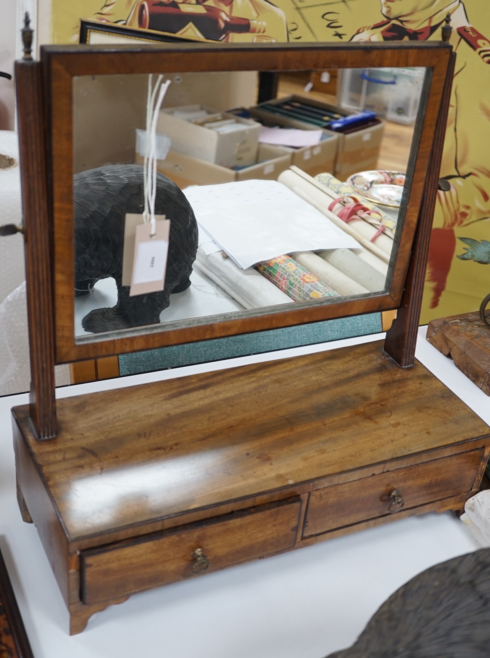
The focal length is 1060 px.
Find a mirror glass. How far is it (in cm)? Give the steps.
Position in the image: (236, 192)
Edges: (76, 234), (415, 147)
Apparent size = sqrt((415 - 76)^2 + (234 - 147)^2) = 350 px
True size: about 36.9 cm
Distance = focal length * true size / apparent size = 1060 * 36.9 / 350 = 111.8 cm
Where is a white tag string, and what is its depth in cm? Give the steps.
Position in the image: (152, 155)
Edges: (151, 237), (160, 75)
Apparent size = sqrt((160 - 151)^2 + (237 - 75)^2) = 162 px
True size: about 16.1 cm
Distance = focal length * true size / apparent size = 1060 * 16.1 / 162 = 105.3 cm
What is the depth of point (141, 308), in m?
1.101
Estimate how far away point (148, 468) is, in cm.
108.2
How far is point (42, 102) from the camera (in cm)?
95.8
